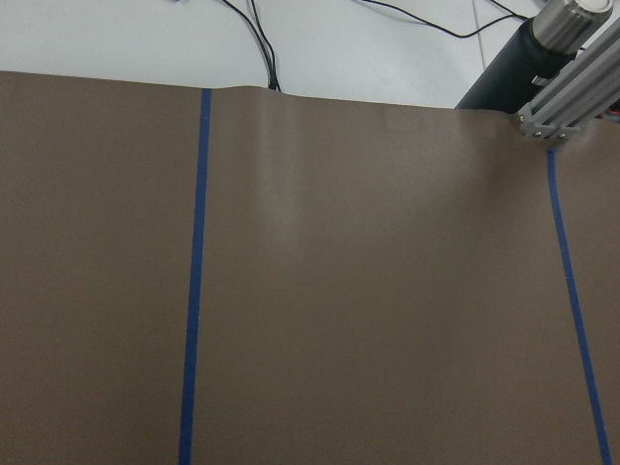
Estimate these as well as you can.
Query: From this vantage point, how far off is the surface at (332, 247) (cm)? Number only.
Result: 47.0
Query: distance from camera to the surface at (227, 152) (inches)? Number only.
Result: 19.1
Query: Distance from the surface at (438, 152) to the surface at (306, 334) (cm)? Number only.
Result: 25.7
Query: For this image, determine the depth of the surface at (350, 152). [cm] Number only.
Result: 50.8
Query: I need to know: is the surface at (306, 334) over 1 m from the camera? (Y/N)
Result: N
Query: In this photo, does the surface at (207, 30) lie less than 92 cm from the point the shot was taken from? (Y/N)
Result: Y
